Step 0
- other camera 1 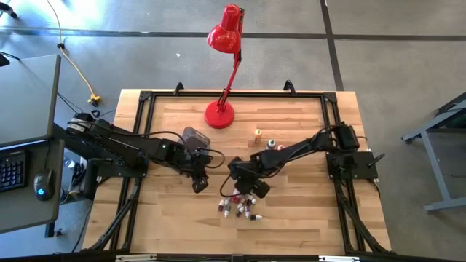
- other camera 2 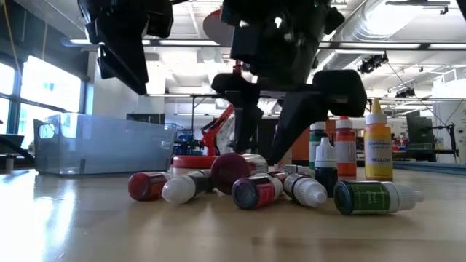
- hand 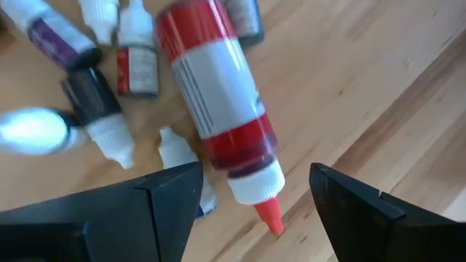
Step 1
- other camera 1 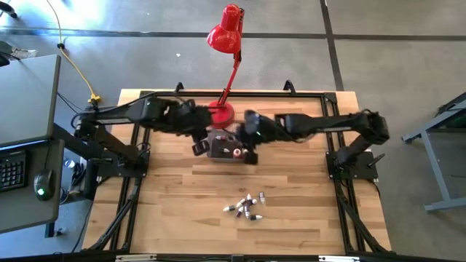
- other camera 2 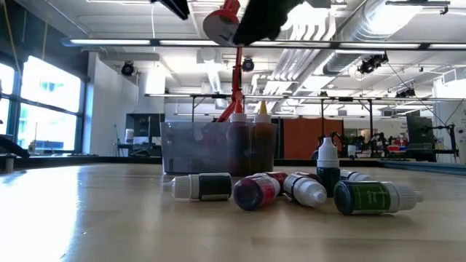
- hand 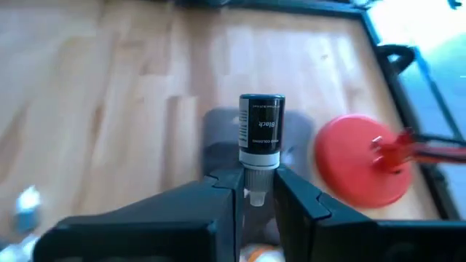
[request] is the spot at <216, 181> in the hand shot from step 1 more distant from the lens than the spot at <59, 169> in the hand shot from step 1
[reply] No
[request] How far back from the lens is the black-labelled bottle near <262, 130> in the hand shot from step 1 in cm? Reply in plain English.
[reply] The z-distance from the camera to the black-labelled bottle near <262, 130> in the hand shot from step 1 is 9.3 cm.
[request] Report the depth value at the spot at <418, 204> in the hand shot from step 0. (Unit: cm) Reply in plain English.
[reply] The depth of the spot at <418, 204> in the hand shot from step 0 is 16.6 cm.
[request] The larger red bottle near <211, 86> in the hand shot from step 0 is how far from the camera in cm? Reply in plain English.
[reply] Seen from the camera, the larger red bottle near <211, 86> in the hand shot from step 0 lies at a depth of 10.1 cm.
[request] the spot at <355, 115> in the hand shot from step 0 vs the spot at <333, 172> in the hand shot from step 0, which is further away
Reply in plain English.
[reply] Of the spot at <355, 115> in the hand shot from step 0 and the spot at <333, 172> in the hand shot from step 0, the camera is farther from the spot at <355, 115> in the hand shot from step 0.
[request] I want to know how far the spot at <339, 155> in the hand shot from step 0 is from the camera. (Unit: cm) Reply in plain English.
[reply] The depth of the spot at <339, 155> in the hand shot from step 0 is 15.2 cm.
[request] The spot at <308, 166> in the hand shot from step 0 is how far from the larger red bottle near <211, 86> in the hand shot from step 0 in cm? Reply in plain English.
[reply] Straight-line distance, the larger red bottle near <211, 86> in the hand shot from step 0 to the spot at <308, 166> in the hand shot from step 0: 8.3 cm.
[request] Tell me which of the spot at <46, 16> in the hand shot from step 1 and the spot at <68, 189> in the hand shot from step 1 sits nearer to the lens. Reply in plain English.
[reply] Looking at the spot at <46, 16> in the hand shot from step 1 and the spot at <68, 189> in the hand shot from step 1, the camera sits closer to the spot at <68, 189> in the hand shot from step 1.
